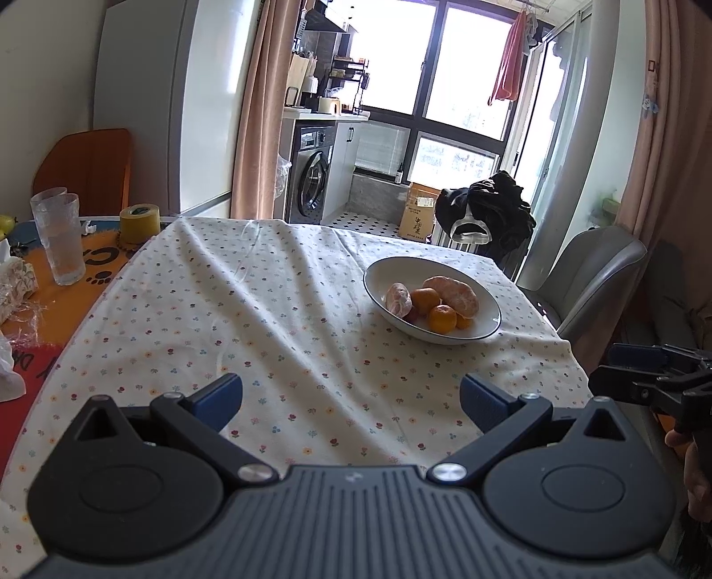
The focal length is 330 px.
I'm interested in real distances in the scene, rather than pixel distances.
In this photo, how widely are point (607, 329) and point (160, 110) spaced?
1.945 m

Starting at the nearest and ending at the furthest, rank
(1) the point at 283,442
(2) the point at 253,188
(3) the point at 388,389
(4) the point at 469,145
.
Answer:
(1) the point at 283,442 < (3) the point at 388,389 < (2) the point at 253,188 < (4) the point at 469,145

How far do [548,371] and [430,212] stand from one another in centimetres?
234.6

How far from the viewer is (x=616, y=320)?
3.647 feet

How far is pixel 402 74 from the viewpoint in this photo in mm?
2512

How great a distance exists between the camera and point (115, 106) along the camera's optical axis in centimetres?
84.6

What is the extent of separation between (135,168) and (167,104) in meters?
0.275

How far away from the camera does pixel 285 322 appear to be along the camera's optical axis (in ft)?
1.362

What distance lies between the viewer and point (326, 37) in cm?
235.0

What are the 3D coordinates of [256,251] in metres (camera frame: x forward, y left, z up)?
(0.557, 0.166, 0.079)

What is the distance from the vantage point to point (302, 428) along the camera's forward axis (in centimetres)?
29.1

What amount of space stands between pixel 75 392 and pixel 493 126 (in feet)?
10.257

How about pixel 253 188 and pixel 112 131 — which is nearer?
pixel 112 131

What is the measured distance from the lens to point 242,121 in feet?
3.791

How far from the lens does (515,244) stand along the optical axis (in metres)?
1.282

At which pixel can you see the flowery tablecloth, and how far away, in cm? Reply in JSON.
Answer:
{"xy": [276, 321], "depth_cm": 41.2}

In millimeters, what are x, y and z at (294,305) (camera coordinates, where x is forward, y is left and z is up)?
(449, 79, -11)

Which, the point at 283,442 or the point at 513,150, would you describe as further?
the point at 513,150
